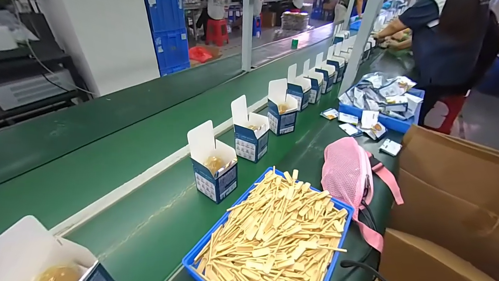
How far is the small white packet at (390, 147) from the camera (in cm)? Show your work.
Opposite edges: (382, 144), (399, 151)
Real size ≈ 6.4 cm
Apparent size = √((399 - 382)² + (151 - 144)²) = 18 px
Focal length ≈ 220 px
Depth = focal length · real size / apparent size = 220 · 6.4 / 18 = 78.2 cm
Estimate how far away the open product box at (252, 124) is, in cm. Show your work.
Opposite edges: (244, 94), (251, 161)
Real size ≈ 21.0 cm
Apparent size = √((251 - 244)² + (161 - 94)²) = 67 px
Depth = focal length · real size / apparent size = 220 · 21.0 / 67 = 69.0 cm
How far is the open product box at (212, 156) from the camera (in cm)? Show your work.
Opposite edges: (206, 121), (222, 200)
Real size ≈ 20.5 cm
Apparent size = √((222 - 206)² + (200 - 121)²) = 81 px
Depth = focal length · real size / apparent size = 220 · 20.5 / 81 = 55.7 cm
